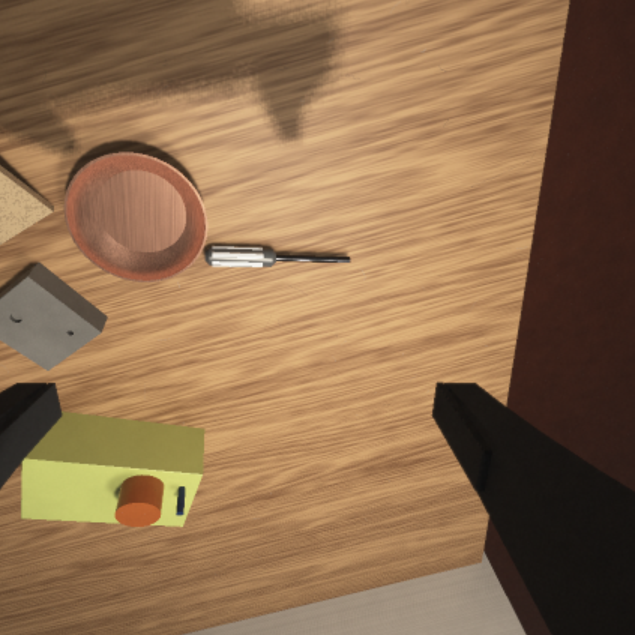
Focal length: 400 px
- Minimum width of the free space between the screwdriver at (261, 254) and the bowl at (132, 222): 0.9cm
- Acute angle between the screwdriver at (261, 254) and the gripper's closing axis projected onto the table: 6 deg
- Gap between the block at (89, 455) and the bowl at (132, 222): 16.4cm
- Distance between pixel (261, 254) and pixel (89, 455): 22.3cm
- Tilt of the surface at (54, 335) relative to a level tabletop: 0 deg
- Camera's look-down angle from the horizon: 52 deg
